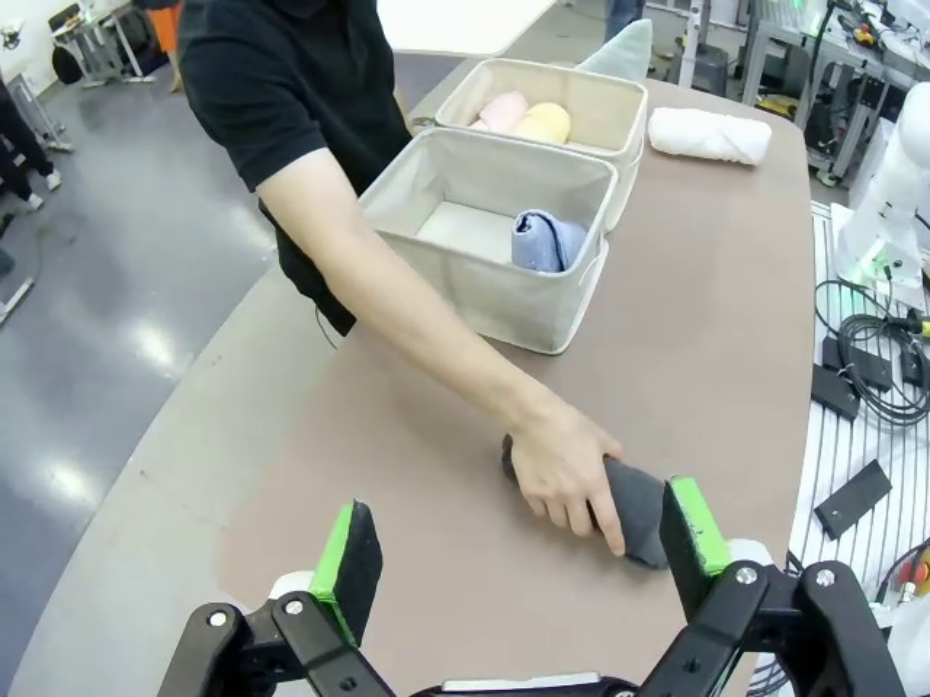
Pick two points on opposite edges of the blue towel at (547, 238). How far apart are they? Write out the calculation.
True size ≈ 5.7 cm
Edges: (540, 270), (553, 216)
Size in the image = √((553 − 540)² + (270 − 216)²) = 56 px
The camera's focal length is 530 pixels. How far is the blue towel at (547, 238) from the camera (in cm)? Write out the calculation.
Depth = focal length × true size / size in the image = 530 × 5.7 / 56 = 53.9 cm
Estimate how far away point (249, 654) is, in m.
0.085
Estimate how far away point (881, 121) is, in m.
1.622
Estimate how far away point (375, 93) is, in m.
0.682
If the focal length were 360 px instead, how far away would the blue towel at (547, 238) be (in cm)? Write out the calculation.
Depth = focal length × true size / size in the image = 360 × 5.7 / 56 = 36.6 cm
